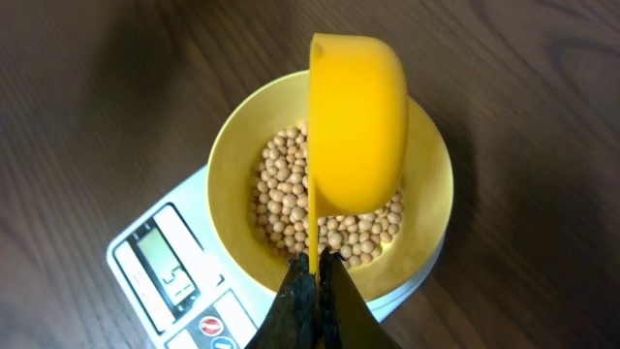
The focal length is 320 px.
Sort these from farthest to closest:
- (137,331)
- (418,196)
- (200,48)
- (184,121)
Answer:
(200,48), (184,121), (137,331), (418,196)

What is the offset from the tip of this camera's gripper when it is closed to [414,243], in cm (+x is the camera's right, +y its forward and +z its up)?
(5.3, 6.0, 0.0)

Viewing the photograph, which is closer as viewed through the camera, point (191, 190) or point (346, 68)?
point (346, 68)

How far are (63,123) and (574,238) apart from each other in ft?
1.341

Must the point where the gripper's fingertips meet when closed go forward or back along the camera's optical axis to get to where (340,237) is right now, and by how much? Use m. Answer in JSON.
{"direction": "forward", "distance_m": 0.080}

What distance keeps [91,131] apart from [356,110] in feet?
0.858

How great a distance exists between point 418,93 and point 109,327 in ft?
0.946

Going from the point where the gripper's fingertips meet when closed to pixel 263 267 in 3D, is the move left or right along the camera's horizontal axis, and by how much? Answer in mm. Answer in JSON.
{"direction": "left", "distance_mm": 22}

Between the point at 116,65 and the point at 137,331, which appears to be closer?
the point at 137,331

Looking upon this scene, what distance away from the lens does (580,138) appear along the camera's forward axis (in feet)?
0.777

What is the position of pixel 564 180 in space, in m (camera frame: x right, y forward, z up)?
(0.189, 0.228, -0.006)

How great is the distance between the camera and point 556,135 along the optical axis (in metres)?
0.238

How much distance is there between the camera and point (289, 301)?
0.242ft

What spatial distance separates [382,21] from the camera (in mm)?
279

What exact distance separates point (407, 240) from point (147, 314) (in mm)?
171

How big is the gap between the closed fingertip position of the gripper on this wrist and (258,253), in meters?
0.074

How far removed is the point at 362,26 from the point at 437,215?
0.661 ft

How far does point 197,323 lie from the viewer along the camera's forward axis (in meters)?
0.198

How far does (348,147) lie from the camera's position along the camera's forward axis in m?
0.093

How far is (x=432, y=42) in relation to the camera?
269mm

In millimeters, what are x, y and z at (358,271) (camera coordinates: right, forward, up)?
(28, 170, -53)

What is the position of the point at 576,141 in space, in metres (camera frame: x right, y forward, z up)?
(0.205, 0.236, 0.024)

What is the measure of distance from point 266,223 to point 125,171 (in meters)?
0.146

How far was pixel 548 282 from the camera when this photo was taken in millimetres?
209

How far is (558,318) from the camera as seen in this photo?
0.663ft

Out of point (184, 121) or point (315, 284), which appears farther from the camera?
point (184, 121)

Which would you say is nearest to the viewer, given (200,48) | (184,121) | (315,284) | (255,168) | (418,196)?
(315,284)
